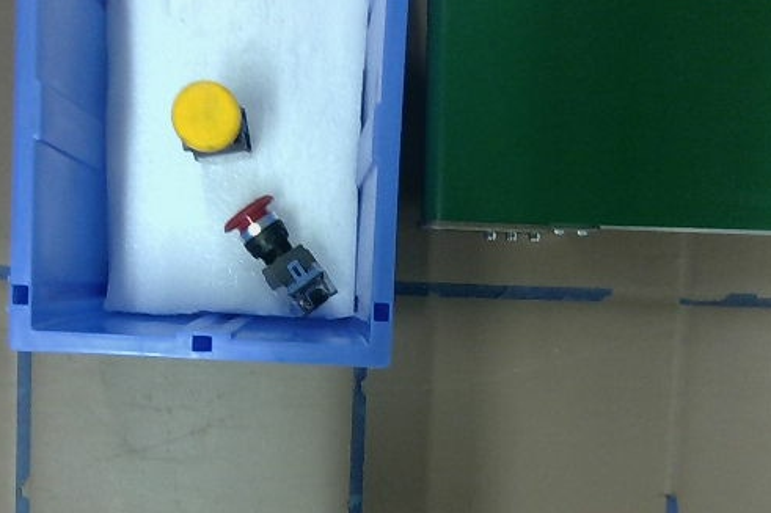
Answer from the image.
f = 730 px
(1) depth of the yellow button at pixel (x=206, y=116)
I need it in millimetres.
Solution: 408 millimetres.
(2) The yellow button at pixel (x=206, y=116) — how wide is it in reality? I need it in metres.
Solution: 0.038 metres.
